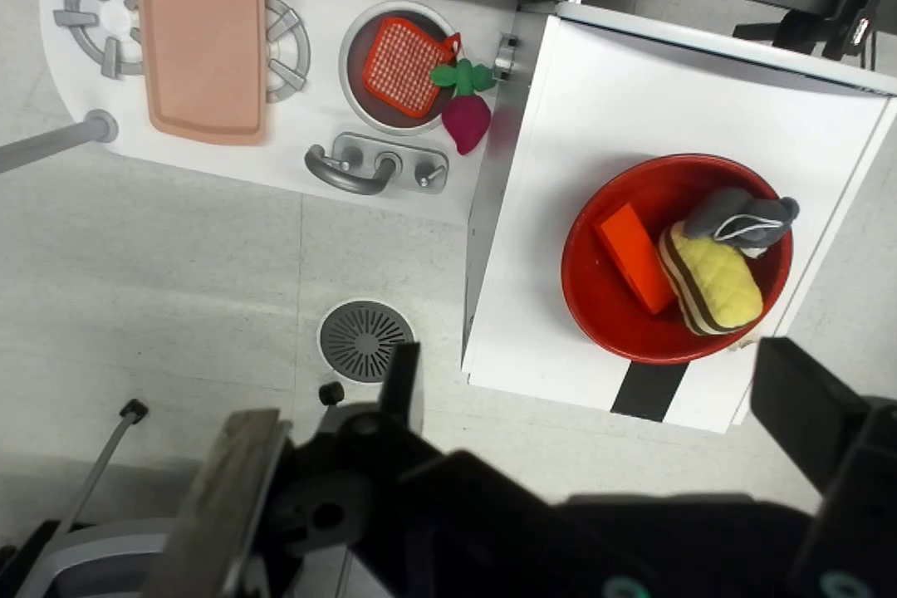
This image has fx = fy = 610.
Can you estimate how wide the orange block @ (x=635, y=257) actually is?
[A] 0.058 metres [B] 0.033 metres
[B]

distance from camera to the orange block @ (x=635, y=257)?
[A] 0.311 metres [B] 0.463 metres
[B]

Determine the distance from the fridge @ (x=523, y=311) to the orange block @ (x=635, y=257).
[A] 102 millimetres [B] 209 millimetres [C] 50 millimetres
[A]

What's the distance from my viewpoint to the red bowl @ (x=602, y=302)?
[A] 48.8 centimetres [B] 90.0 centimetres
[A]

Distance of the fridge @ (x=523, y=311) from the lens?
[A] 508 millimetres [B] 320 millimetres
[A]

